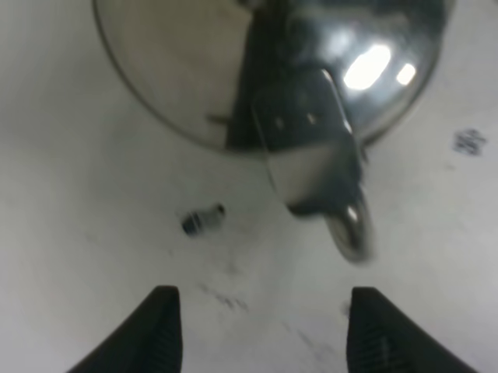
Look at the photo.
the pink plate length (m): No pink plate visible.
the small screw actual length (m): 0.020
